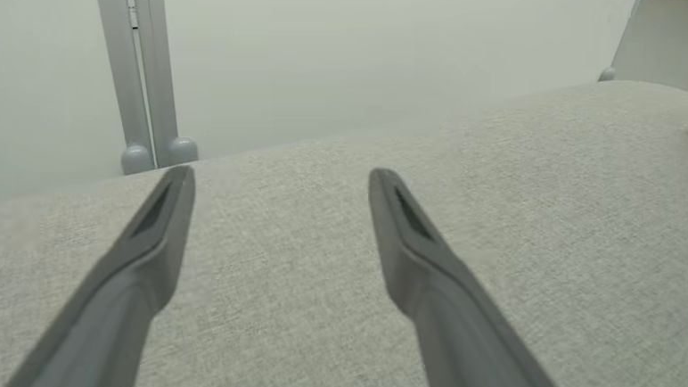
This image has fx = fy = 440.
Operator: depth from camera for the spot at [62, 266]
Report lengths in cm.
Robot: 21.3 cm
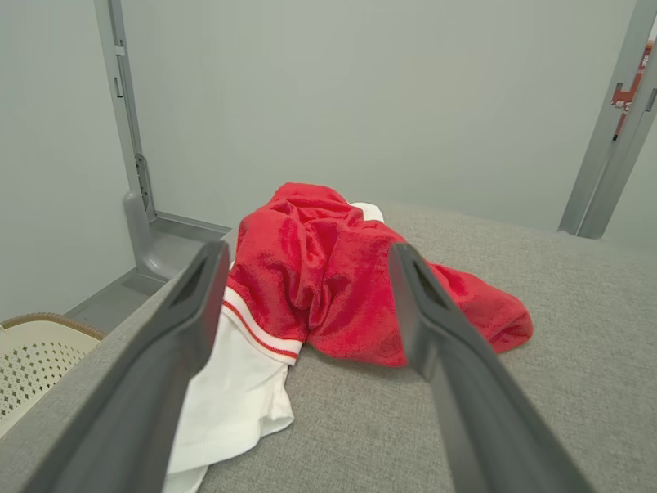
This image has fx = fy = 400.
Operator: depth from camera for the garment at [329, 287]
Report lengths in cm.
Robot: 26.7 cm
